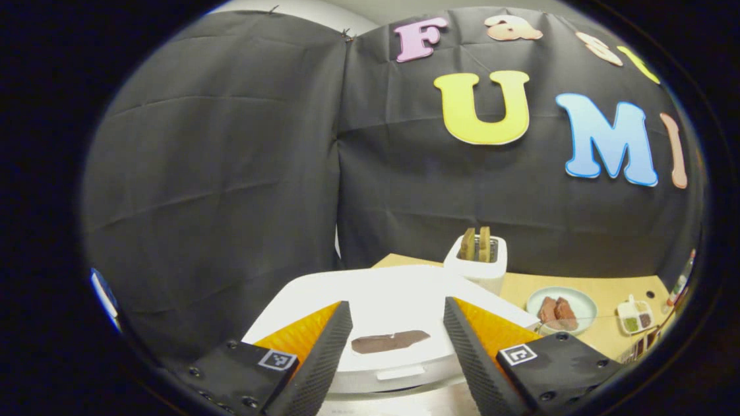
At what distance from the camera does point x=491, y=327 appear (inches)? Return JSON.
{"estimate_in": 3.4}
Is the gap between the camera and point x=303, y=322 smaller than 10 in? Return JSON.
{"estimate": true}
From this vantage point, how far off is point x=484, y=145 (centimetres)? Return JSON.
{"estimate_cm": 57.8}
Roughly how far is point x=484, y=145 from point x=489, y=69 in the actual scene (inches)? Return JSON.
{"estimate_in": 13.8}
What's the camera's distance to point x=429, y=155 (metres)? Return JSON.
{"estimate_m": 0.717}
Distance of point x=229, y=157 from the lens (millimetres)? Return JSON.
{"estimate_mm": 635}
